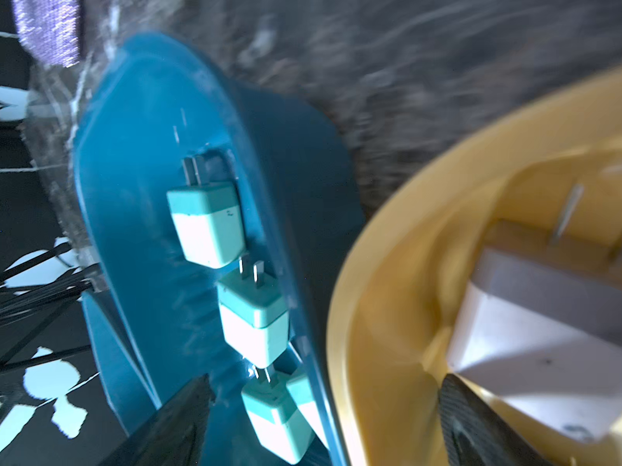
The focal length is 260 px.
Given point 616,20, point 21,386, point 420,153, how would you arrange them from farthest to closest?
point 21,386 > point 420,153 > point 616,20

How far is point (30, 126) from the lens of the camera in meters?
0.464

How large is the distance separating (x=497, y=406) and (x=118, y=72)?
0.188 metres

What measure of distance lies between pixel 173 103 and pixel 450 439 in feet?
0.539

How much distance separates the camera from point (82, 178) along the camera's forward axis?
14.9 centimetres

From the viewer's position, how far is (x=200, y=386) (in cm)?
8.8

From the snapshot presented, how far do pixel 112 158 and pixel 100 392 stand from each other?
0.621m

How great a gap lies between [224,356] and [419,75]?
0.695 ft

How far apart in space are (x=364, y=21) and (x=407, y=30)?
18 millimetres

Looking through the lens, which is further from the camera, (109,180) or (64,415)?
(64,415)

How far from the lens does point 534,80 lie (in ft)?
0.245

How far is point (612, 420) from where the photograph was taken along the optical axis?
65mm

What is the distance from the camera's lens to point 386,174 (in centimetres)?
10.9

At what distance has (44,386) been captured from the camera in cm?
50.0

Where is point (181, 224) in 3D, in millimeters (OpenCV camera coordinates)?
(-75, -5, 154)

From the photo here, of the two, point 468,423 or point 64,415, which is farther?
point 64,415

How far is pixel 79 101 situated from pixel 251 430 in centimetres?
35.8

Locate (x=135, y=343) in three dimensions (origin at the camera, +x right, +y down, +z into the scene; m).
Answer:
(-0.113, 0.067, 0.172)

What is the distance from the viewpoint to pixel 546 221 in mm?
80

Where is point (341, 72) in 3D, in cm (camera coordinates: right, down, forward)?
(1.3, -6.2, 10.9)

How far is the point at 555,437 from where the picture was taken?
0.091 metres

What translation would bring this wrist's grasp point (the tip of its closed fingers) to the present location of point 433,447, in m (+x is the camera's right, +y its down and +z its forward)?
(0.046, 0.029, 0.009)

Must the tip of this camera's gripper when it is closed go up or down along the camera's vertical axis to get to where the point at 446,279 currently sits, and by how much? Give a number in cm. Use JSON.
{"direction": "up", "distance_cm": 3.5}

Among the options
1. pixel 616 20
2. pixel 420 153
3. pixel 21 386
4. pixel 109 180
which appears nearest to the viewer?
pixel 616 20

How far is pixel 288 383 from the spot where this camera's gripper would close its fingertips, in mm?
60

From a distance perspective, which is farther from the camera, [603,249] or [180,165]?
[180,165]

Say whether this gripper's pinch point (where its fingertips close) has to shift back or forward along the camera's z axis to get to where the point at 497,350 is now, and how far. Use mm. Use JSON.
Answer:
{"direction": "back", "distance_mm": 18}
